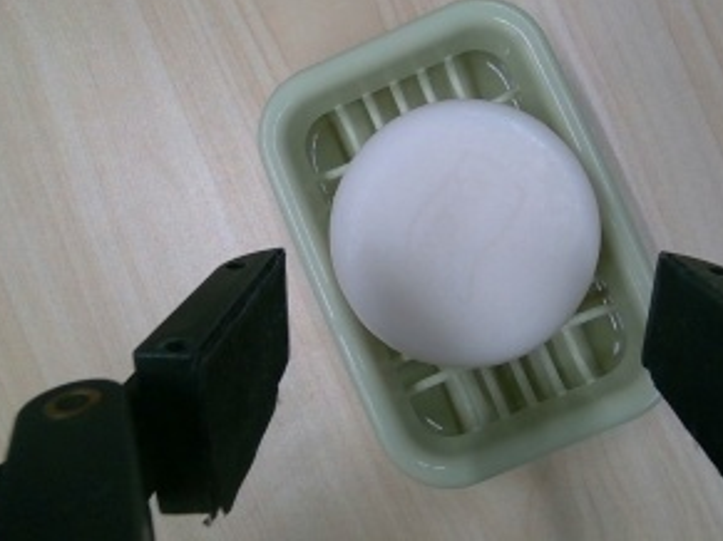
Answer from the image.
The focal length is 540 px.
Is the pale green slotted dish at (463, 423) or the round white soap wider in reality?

pale green slotted dish

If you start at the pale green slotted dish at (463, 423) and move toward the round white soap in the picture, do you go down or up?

up

